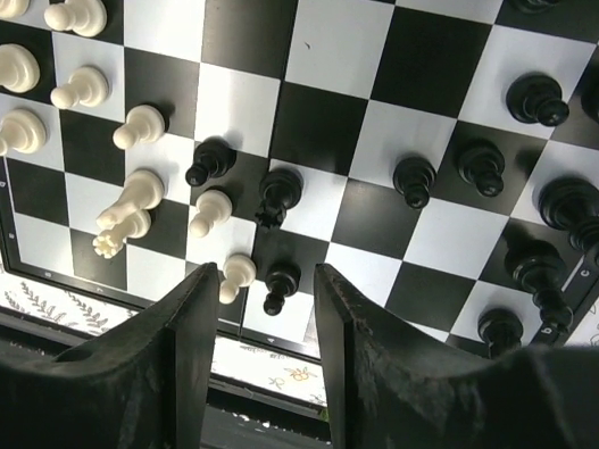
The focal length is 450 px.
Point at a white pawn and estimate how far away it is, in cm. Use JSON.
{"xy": [238, 275], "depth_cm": 20.2}
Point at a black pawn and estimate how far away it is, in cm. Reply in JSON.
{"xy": [281, 283], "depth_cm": 20.0}
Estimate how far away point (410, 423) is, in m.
0.053
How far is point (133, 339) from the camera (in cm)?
8.5
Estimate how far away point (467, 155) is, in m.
0.157
